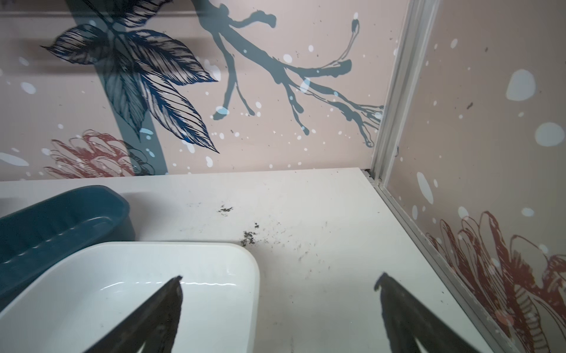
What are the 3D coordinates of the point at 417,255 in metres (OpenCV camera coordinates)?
(0.214, 0.123, 0.315)

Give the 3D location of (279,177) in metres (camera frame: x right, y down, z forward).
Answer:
(-0.006, 0.012, 0.502)

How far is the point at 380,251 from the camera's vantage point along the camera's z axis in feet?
1.051

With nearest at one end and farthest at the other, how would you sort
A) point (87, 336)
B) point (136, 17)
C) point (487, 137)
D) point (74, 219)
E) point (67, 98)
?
point (87, 336)
point (487, 137)
point (74, 219)
point (136, 17)
point (67, 98)

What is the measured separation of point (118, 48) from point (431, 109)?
62.7 centimetres

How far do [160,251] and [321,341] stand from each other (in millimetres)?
221

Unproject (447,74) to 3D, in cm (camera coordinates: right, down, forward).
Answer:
(27.5, -15.3, 33.1)

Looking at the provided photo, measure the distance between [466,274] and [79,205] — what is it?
66.7cm

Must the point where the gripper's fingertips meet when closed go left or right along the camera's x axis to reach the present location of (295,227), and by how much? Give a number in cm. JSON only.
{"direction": "right", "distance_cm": 2.6}

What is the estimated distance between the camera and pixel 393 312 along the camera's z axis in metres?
0.081

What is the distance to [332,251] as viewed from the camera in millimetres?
322

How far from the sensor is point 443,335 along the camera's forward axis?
0.197ft

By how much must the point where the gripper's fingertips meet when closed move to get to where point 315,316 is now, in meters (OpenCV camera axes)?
(0.041, 0.113, 0.146)

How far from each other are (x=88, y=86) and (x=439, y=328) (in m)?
0.642

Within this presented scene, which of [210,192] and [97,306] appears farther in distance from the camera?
[210,192]

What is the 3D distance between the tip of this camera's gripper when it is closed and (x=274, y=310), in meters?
0.187

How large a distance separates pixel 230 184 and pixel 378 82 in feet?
1.337

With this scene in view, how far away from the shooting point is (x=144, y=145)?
0.500 metres

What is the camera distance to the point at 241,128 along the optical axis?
49.6 centimetres

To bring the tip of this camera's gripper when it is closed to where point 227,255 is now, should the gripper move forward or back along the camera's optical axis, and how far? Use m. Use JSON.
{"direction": "forward", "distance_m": 0.157}

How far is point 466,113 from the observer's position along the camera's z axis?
0.982ft

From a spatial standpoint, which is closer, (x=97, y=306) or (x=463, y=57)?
(x=97, y=306)

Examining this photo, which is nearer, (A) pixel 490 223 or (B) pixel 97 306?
(B) pixel 97 306

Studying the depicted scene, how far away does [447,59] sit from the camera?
0.330 metres

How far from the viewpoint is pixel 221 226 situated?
1.208 feet

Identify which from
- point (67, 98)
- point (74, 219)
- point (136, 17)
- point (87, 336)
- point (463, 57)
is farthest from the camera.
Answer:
point (67, 98)

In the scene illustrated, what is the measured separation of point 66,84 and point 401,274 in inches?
28.73
